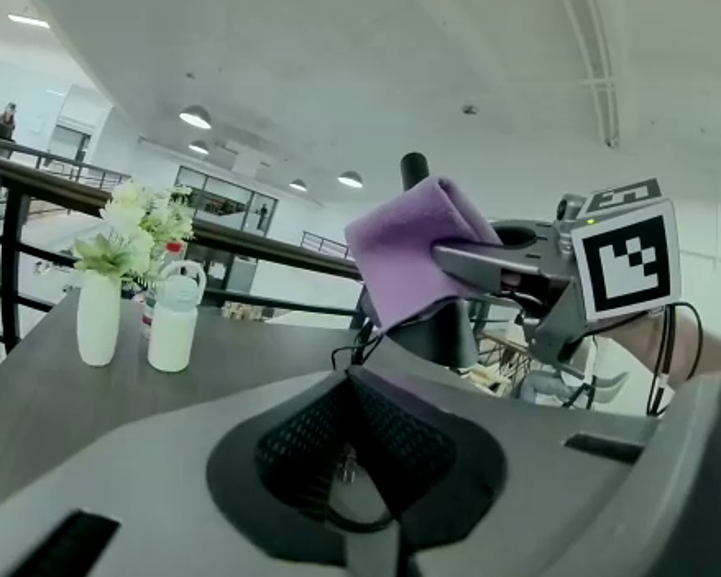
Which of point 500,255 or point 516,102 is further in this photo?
point 516,102

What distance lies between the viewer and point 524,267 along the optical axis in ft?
0.53

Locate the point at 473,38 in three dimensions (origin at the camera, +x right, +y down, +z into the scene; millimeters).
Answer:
(1244, -2515, 1643)

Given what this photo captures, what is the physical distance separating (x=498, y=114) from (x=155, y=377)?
426.5 cm

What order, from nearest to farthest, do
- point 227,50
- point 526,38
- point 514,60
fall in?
point 526,38, point 514,60, point 227,50

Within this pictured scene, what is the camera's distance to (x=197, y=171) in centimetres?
526.6

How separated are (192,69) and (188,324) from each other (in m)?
4.58

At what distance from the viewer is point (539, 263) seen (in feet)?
0.52

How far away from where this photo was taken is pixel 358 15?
1.64 metres

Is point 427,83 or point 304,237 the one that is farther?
point 304,237

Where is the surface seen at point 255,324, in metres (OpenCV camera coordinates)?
(-0.342, 0.126, 0.781)

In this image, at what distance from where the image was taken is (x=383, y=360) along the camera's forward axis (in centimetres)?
85.6

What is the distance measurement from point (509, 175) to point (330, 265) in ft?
12.01

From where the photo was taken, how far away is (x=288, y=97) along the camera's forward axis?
3.33m

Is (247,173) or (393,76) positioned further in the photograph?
(247,173)

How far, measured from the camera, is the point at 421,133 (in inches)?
150.13

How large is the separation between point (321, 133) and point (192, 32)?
3083 mm

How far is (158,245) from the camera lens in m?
0.33

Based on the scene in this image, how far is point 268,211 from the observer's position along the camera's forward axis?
623.1 cm

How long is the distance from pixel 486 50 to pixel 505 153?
5.925ft

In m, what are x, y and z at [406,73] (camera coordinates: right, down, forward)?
(0.642, -2.754, 2.438)

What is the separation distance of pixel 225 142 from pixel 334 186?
3043 millimetres

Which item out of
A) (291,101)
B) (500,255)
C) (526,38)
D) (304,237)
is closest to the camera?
(500,255)
